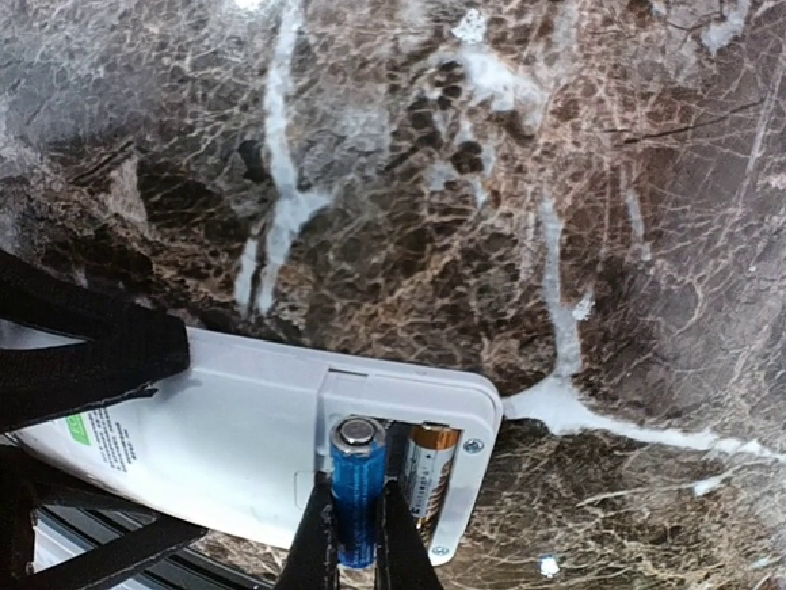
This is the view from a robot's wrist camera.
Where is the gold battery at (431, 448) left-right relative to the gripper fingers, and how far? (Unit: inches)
right by 0.6
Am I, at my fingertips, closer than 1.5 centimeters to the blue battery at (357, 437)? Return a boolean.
False
